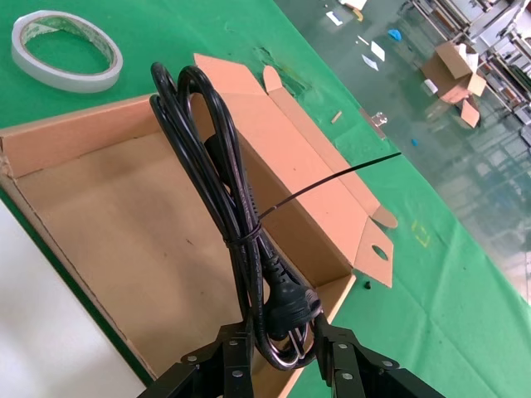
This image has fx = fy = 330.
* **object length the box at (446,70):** 0.65 meters.
